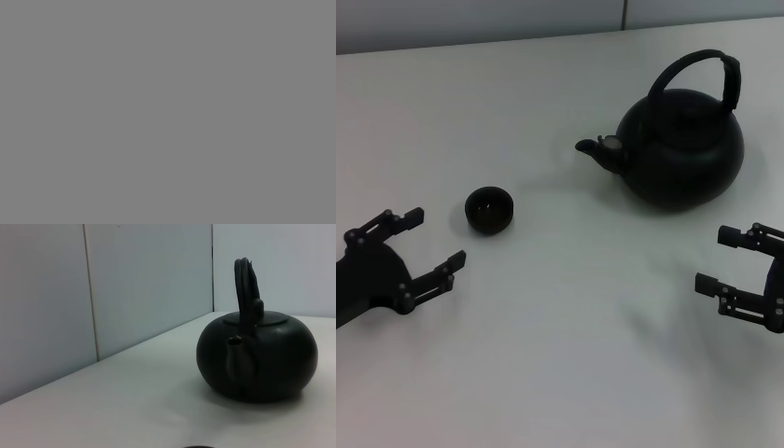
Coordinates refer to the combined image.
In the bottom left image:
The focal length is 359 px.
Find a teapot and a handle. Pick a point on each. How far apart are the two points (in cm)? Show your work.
Teapot: pixel (257, 360), depth ≈ 36.3 cm
Handle: pixel (247, 290), depth ≈ 37.1 cm
Offset across the image ≈ 7.1 cm
Depth offset = 37.1 - 36.3 = 0.8 cm
Distance = √(offset across the image² + depth offset²) = √(7.1² + 0.8²) = 7.1 cm
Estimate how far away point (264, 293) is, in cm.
81.4
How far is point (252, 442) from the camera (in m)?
0.326
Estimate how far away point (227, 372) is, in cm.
37.4
